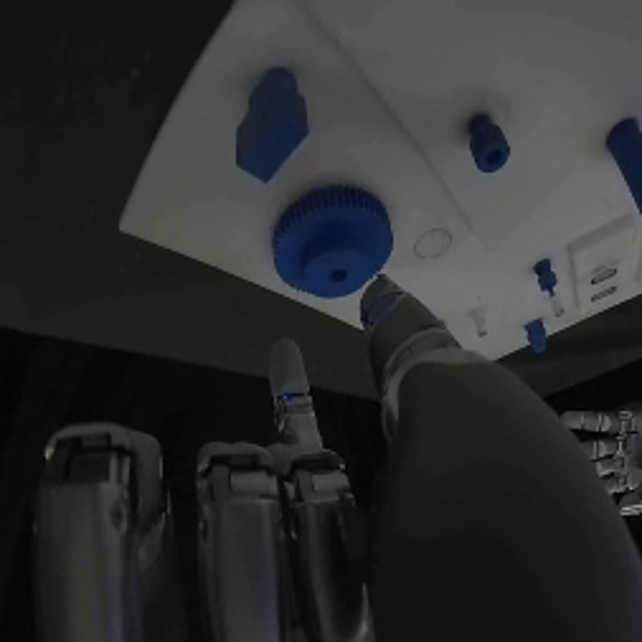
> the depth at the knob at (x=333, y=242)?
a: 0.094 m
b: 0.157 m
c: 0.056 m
b
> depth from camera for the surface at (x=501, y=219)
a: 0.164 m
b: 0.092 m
a
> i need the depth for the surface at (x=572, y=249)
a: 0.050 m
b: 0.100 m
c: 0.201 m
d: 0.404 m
c
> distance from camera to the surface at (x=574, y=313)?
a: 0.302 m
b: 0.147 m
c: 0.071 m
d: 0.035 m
a
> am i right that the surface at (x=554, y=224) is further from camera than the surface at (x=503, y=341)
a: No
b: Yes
a
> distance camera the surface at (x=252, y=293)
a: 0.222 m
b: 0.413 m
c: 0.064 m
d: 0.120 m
a
